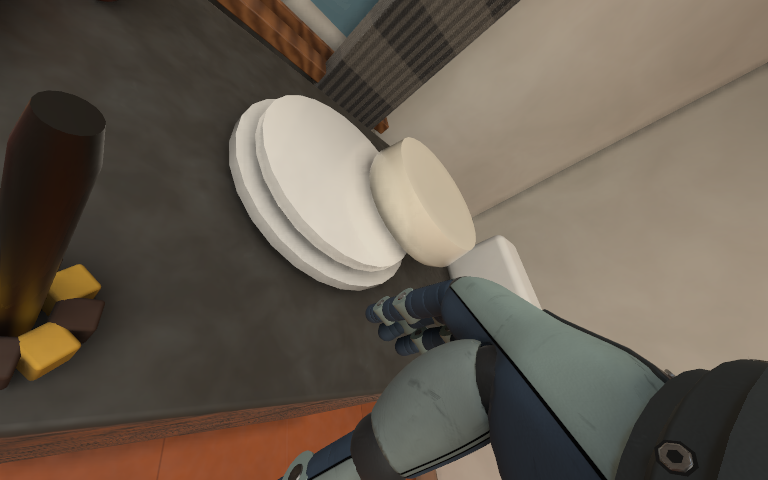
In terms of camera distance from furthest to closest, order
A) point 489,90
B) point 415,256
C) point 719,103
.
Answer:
point 719,103, point 489,90, point 415,256

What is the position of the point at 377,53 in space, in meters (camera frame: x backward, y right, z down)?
(-0.762, -0.017, -0.482)

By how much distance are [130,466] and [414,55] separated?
1.36m

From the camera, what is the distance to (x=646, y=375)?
5.5 cm

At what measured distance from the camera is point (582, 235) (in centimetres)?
136.4

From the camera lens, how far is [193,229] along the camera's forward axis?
1.108 ft

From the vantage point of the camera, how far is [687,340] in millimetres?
1053

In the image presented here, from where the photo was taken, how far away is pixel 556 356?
6.2 cm

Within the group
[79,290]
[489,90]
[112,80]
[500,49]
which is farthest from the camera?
[489,90]

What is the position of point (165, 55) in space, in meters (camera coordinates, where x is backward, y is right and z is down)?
(-0.416, -0.308, -0.260)

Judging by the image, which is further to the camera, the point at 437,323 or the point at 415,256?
the point at 415,256

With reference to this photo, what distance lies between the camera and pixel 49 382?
0.694ft

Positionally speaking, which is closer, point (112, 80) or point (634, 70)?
point (112, 80)

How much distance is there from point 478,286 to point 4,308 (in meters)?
0.25

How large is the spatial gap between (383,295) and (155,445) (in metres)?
0.90

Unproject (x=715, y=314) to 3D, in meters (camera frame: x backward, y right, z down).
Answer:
(-1.027, 1.155, 0.260)

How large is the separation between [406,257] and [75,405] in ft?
1.80

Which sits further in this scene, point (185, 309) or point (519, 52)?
point (519, 52)

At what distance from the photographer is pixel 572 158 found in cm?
144.0

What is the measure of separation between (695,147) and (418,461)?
1731mm

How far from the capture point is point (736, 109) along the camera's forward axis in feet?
3.75

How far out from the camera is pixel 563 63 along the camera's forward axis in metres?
1.00

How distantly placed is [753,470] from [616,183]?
1.68 metres
